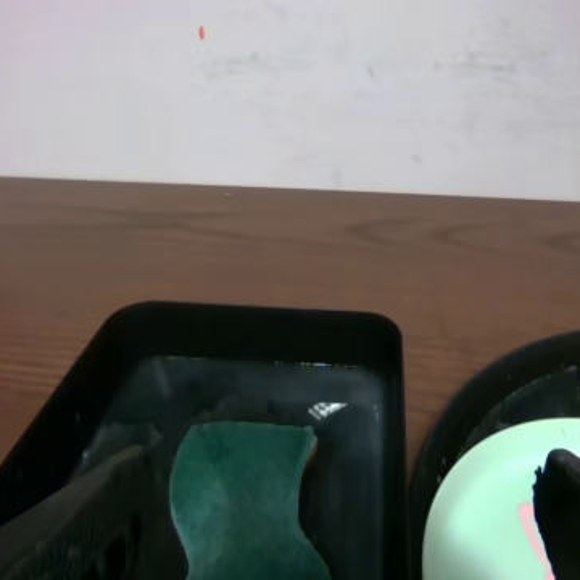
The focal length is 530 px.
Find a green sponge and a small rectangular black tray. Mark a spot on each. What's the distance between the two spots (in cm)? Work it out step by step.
Green sponge: at (239, 464), depth ≈ 25.2 cm
Small rectangular black tray: at (181, 364), depth ≈ 35.6 cm
Gap in the image plane ≈ 7.0 cm
Depth gap = 35.6 - 25.2 = 10.4 cm
Straight-line distance = sqrt(gap in the image plane^2 + depth gap^2) = sqrt(7.0^2 + 10.4^2) = 12.5 cm
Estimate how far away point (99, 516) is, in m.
0.077
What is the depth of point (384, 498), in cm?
27.3
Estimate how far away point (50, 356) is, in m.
0.362
